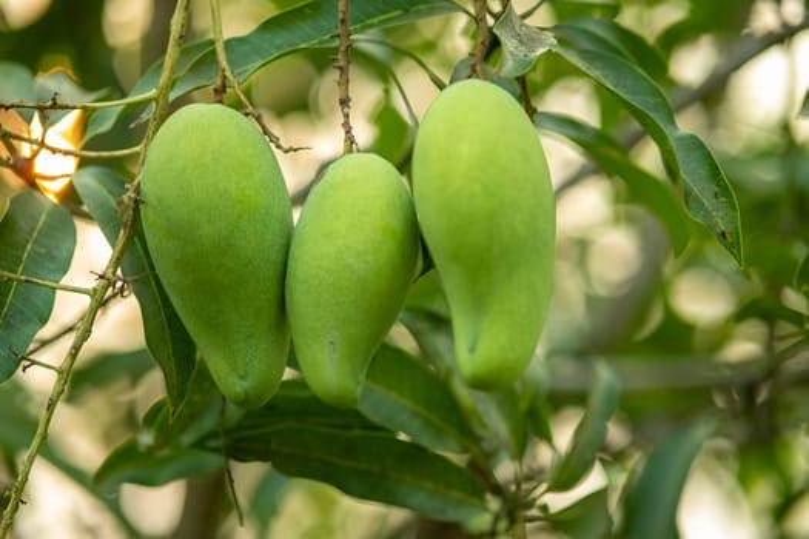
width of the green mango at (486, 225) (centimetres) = 5.5
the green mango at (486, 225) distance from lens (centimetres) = 94.9
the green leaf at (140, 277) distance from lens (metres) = 1.082
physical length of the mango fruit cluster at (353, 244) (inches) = 6.8
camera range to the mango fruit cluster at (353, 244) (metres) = 0.970
